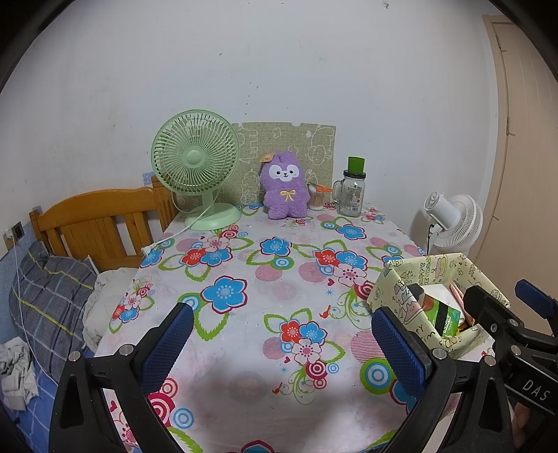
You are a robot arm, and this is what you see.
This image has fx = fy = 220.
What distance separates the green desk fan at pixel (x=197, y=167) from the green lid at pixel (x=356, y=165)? 44.4 cm.
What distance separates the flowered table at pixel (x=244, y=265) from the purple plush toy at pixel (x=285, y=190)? 27.6 cm.
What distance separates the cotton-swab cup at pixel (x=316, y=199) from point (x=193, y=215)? 38.8 cm.
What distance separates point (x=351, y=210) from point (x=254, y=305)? 45.0 cm.
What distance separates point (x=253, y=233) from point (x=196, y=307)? 27.3 cm.
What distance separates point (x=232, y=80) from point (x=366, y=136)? 49.7 cm.
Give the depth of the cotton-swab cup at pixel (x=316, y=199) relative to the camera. 68.1 cm.
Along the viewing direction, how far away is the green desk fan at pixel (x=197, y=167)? 44.4 cm.
